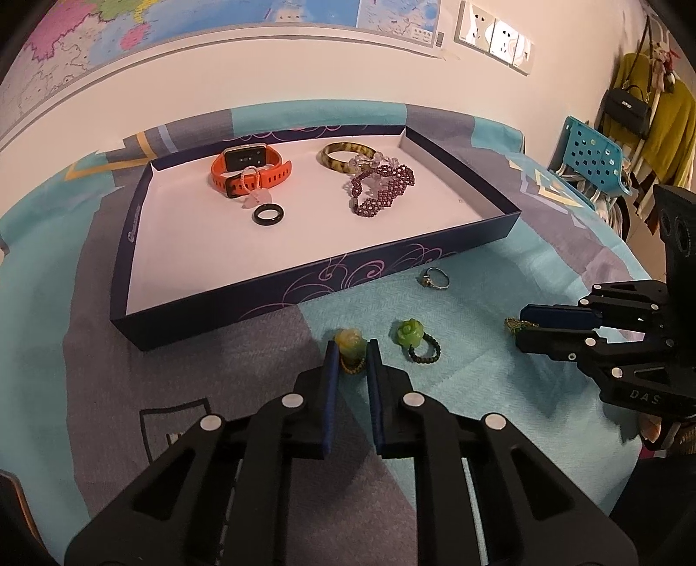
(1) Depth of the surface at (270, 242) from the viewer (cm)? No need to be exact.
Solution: about 17 centimetres
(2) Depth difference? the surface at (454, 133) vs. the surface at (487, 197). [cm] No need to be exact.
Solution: about 18 centimetres
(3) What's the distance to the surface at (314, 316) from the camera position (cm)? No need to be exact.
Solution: about 14 centimetres
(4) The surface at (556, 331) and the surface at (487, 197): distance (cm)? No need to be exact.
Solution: about 15 centimetres
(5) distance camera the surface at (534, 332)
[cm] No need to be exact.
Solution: about 13 centimetres
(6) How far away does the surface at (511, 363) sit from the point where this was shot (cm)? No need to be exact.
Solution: about 14 centimetres
